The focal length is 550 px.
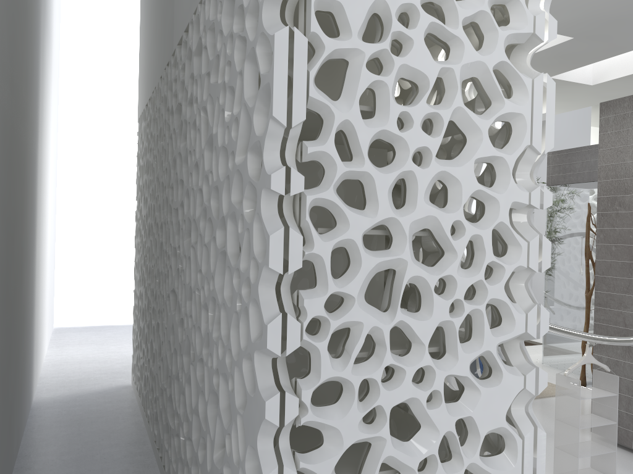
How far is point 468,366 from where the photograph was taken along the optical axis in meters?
2.17

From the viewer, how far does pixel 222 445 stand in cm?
251

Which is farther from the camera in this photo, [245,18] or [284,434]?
[245,18]

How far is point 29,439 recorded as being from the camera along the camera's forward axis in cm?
470

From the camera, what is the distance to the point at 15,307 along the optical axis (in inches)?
159

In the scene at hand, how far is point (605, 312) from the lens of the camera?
456 centimetres

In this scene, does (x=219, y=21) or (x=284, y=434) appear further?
(x=219, y=21)

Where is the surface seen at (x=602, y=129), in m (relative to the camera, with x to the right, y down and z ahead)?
(2.41, -0.90, 4.62)

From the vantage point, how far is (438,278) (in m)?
2.10

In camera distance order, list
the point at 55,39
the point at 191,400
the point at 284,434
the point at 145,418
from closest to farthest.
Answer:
the point at 284,434 → the point at 191,400 → the point at 145,418 → the point at 55,39

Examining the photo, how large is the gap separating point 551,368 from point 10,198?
648 cm

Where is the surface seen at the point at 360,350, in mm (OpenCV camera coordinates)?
(176, 452, 2187)

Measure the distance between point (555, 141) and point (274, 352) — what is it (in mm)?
13308

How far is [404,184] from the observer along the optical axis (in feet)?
7.15

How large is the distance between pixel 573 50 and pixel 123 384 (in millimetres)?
6502

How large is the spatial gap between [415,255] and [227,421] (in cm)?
140

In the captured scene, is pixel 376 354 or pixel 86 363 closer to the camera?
pixel 376 354

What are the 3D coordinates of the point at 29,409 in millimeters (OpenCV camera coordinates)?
(-2807, 1689, 5359)

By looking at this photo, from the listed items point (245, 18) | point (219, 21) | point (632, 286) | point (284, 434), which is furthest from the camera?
point (632, 286)

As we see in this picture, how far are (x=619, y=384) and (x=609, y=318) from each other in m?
0.53

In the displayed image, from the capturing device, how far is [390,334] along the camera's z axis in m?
2.56

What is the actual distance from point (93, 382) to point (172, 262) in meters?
3.53

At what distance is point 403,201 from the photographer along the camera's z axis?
2.18 m
